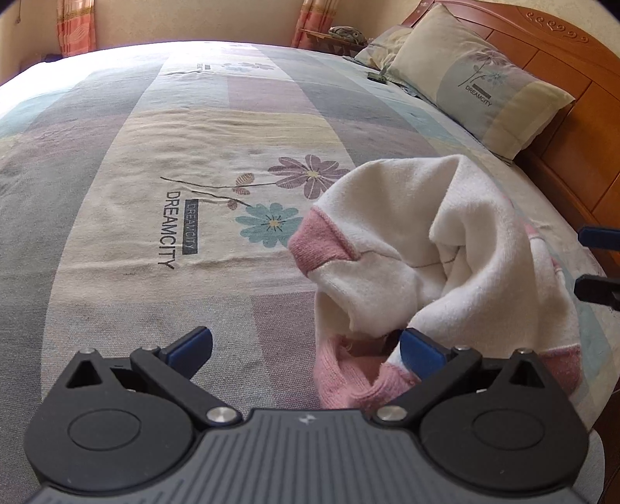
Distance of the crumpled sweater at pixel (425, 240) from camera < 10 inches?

Yes

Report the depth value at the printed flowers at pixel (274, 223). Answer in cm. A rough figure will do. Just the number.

28

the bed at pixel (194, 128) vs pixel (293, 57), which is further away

pixel (293, 57)

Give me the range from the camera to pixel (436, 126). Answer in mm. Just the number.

677

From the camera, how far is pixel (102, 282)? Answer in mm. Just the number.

190

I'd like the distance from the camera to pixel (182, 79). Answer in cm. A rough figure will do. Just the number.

51

